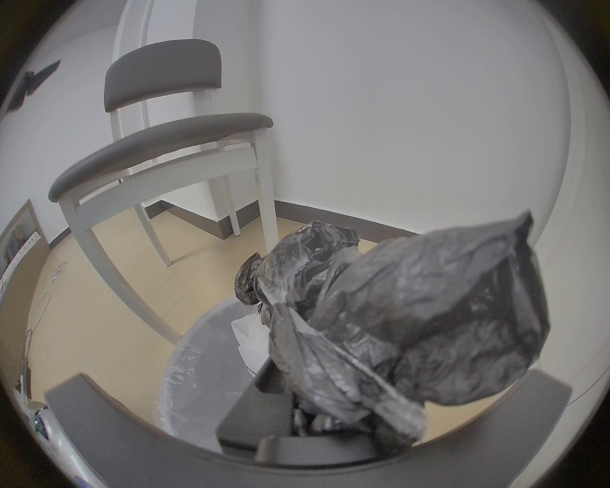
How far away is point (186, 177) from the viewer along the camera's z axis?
0.659ft

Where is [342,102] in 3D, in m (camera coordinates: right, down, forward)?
(0.126, -0.475, 0.439)

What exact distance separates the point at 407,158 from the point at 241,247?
0.700 meters

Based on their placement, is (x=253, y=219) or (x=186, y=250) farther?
(x=253, y=219)

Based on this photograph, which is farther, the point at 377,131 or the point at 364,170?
the point at 364,170

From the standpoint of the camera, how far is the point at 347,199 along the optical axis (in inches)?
25.11

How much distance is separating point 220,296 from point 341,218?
0.548 m

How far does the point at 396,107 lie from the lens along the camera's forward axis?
0.373 metres

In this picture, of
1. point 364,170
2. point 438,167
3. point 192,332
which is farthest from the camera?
point 364,170

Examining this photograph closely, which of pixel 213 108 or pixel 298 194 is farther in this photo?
pixel 298 194

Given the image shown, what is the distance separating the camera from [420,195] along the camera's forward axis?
485 millimetres

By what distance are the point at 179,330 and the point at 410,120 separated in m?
0.910

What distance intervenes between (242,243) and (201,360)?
57.9cm

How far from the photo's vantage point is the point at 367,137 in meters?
0.470

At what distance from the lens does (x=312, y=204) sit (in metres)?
0.728

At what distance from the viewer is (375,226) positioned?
63.3 cm

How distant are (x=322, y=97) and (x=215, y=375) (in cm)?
75.3

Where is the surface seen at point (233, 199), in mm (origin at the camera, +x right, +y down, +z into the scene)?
(-321, -200, 693)

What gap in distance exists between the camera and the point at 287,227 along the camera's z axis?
775 millimetres

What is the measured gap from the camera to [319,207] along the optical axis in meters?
0.721

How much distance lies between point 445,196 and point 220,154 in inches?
25.39

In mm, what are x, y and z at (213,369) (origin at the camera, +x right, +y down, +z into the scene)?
(-105, 141, 143)

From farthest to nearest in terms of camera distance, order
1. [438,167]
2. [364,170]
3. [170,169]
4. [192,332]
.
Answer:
1. [364,170]
2. [438,167]
3. [170,169]
4. [192,332]
